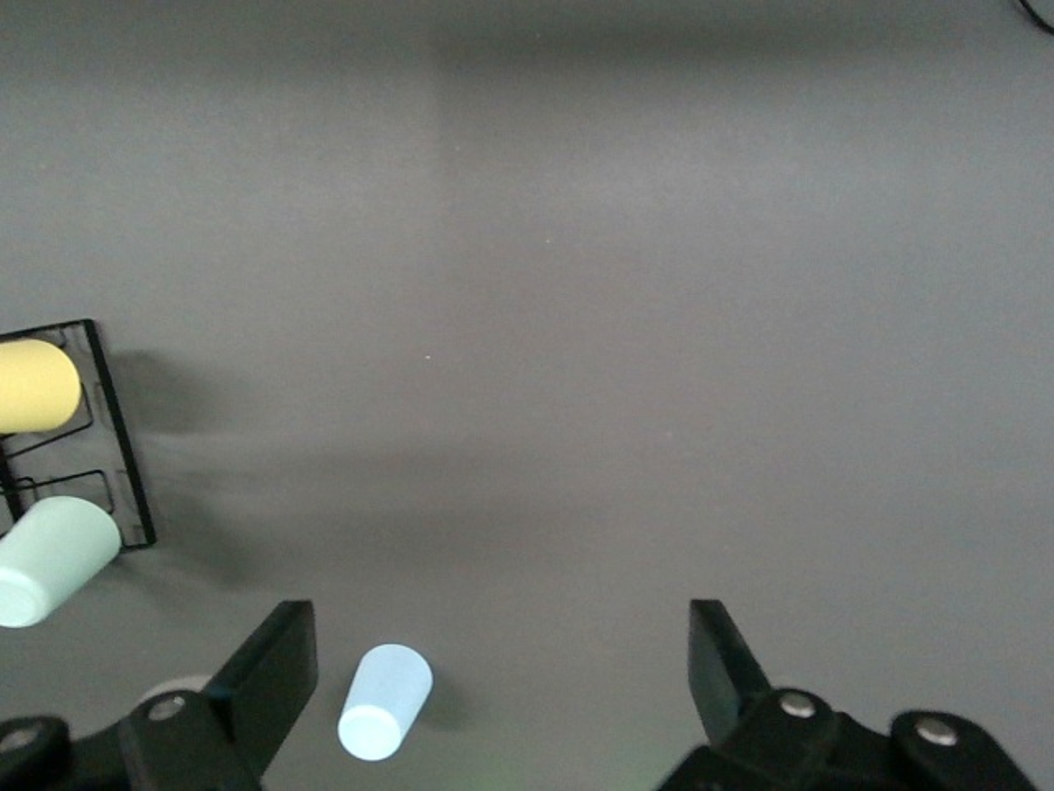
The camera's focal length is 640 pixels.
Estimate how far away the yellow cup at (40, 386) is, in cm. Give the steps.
Real span: about 7.5 cm
Edge pixels: (40, 341), (40, 430)
Span in the image = 430 - 341 = 89 px
Distance = focal length * real span / span in the image = 640 * 7.5 / 89 = 53.9 cm
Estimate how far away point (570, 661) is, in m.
0.630
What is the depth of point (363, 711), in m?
0.560
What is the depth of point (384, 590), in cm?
62.5
